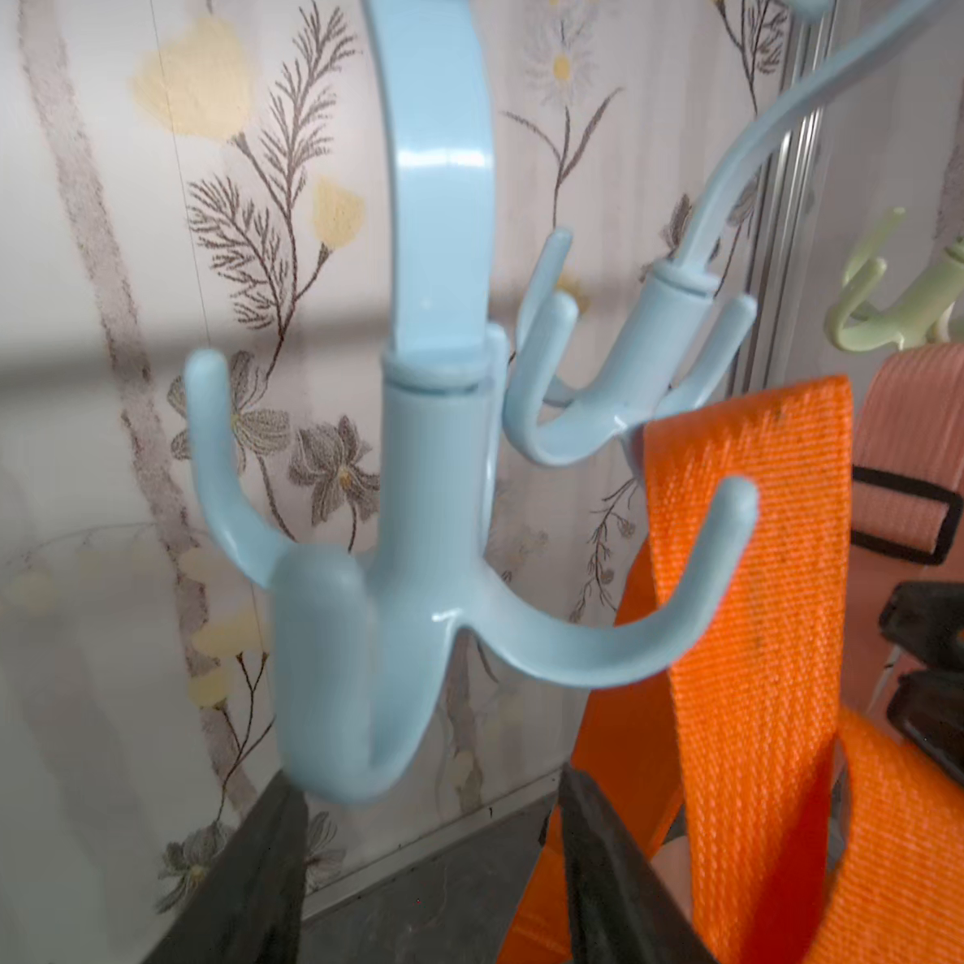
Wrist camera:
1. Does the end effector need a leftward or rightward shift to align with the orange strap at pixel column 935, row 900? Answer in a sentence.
For alignment with the orange strap at pixel column 935, row 900, the direction of travel is right.
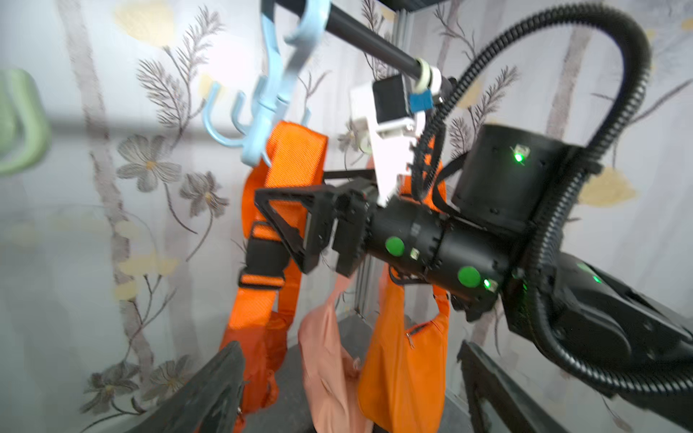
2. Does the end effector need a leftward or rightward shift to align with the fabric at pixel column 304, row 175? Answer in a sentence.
For alignment with the fabric at pixel column 304, row 175, the direction of travel is left.
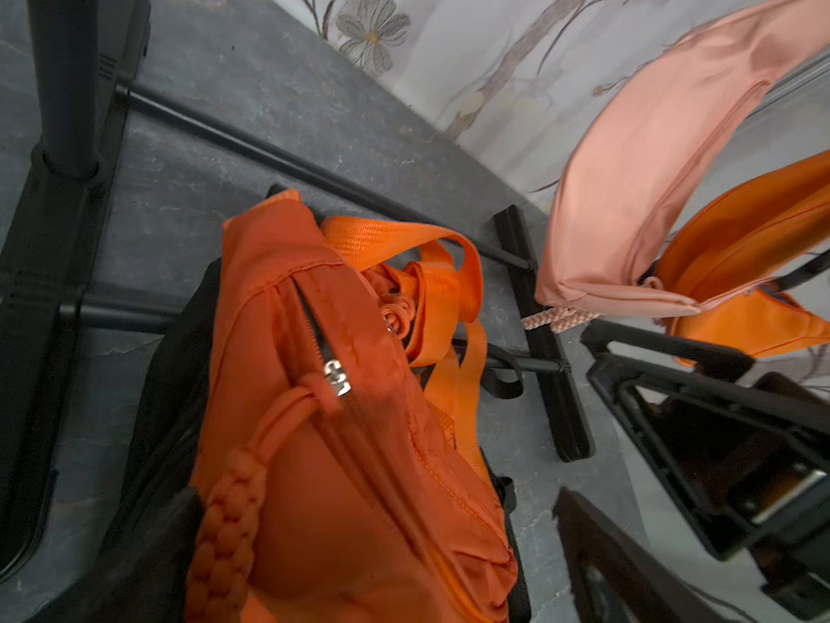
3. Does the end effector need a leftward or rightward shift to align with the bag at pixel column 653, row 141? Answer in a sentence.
For alignment with the bag at pixel column 653, row 141, the direction of travel is right.
